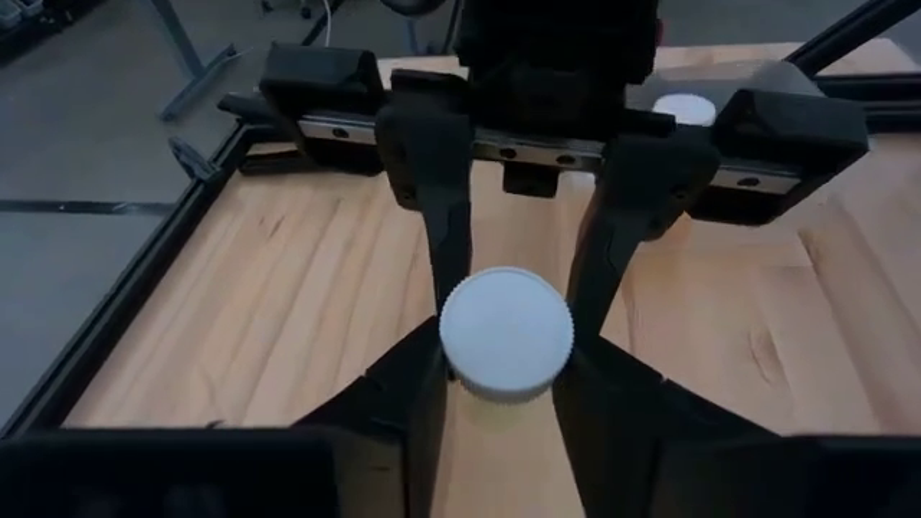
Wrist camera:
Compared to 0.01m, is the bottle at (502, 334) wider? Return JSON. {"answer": true}
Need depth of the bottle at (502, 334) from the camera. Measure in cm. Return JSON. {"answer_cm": 8.8}
